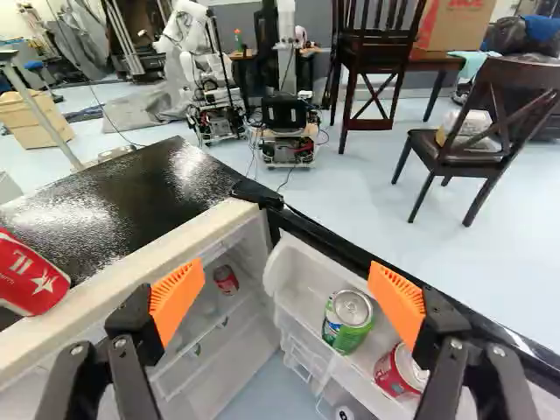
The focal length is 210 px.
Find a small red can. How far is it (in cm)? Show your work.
Position in the image: (225, 280)
Edges: (216, 284), (235, 275)
Size in pixels = sqrt((235 - 216)**2 + (284 - 275)**2) = 21 px
True size ~ 5.9 cm
Distance = focal length * true size / size in pixels = 210 * 5.9 / 21 = 59.0 cm
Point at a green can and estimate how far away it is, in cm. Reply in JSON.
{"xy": [347, 322], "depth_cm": 26.6}
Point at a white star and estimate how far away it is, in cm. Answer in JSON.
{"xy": [48, 283], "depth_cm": 24.4}
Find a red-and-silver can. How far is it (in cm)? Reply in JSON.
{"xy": [402, 371], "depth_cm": 24.4}
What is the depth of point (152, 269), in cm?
27.1
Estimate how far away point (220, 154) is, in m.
2.15
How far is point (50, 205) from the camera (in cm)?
38.0
